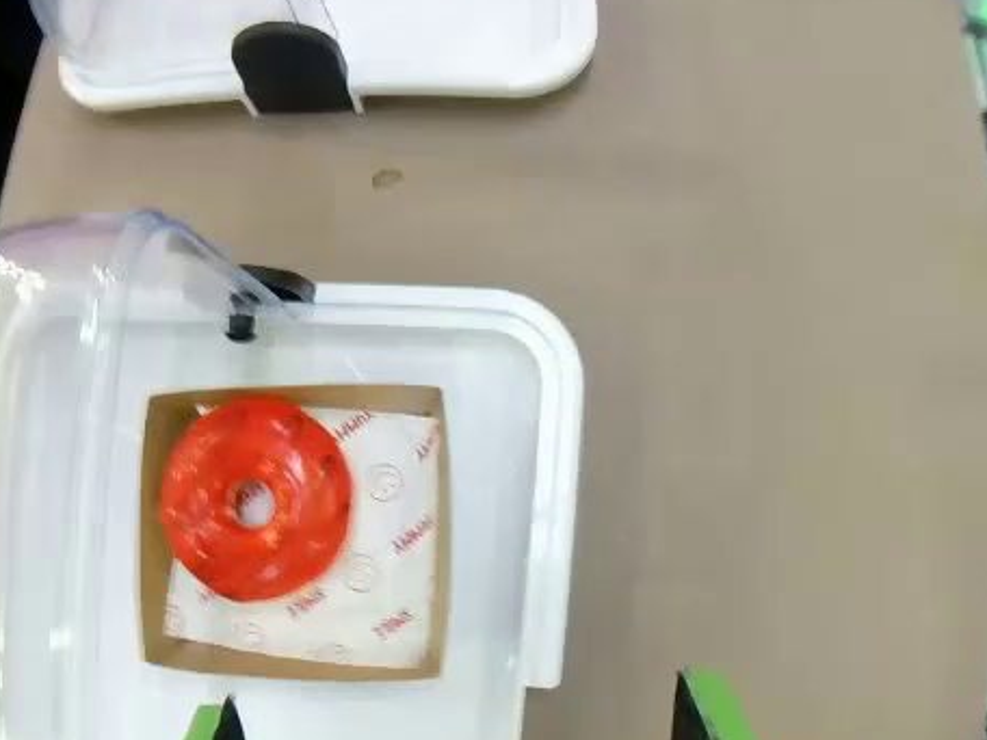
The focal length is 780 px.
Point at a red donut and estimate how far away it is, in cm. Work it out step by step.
Pixel: (254, 442)
Edges: (255, 397), (255, 600)
Size in the image = 600 − 397 = 203 px
True size ≈ 9.2 cm
Depth = focal length × true size / size in the image = 780 × 9.2 / 203 = 35.3 cm
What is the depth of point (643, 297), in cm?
37.4
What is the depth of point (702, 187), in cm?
37.5
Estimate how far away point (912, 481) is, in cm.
35.8
